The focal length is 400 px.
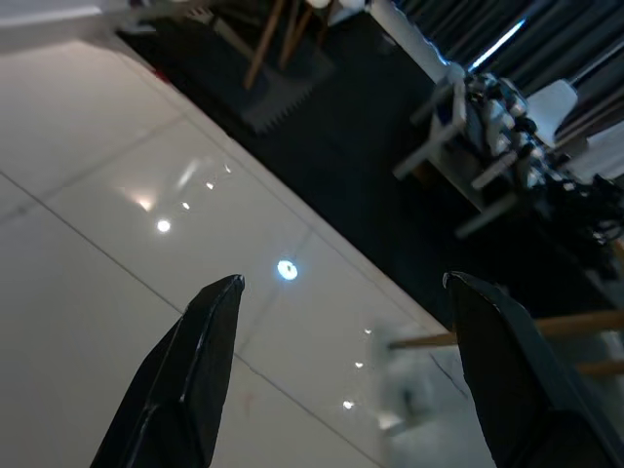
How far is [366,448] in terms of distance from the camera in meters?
1.101

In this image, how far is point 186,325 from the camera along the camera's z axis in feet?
0.274

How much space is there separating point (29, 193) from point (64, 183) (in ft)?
0.302

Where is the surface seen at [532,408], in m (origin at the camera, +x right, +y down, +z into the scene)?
(0.039, 0.032, 0.070)

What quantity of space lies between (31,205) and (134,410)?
3.759ft

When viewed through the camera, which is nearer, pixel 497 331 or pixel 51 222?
pixel 497 331

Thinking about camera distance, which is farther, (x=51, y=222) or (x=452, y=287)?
(x=51, y=222)

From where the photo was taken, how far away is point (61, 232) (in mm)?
984

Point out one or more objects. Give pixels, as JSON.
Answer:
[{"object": "glossy white tiled floor", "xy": [108, 293]}]

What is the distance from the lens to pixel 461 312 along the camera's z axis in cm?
10.3

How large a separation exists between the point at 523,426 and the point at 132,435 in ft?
0.227

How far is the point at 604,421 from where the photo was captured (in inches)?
2.44

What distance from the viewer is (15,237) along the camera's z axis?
3.011 feet

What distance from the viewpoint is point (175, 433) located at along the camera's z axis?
0.071 m

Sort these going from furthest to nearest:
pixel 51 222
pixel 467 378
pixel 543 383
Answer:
pixel 51 222
pixel 467 378
pixel 543 383

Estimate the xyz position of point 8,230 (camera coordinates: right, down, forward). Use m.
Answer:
(-0.715, 0.005, 0.920)

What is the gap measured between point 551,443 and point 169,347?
0.070 metres

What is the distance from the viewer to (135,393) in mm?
69
